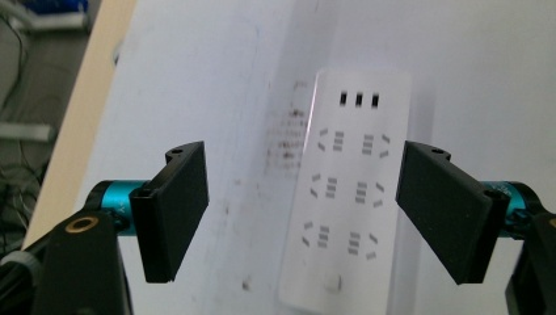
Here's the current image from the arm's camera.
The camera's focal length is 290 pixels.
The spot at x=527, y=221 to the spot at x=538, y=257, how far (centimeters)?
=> 1.5 cm
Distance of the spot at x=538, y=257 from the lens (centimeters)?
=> 6.1 cm
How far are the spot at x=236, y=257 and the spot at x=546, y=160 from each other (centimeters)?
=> 28.7 cm
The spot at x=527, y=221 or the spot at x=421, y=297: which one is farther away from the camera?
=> the spot at x=421, y=297
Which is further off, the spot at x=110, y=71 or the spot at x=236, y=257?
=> the spot at x=110, y=71
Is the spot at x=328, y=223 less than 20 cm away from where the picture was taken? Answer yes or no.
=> no
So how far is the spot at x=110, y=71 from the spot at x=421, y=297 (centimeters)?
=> 46.3 cm
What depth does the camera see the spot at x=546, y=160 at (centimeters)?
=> 23.5 cm
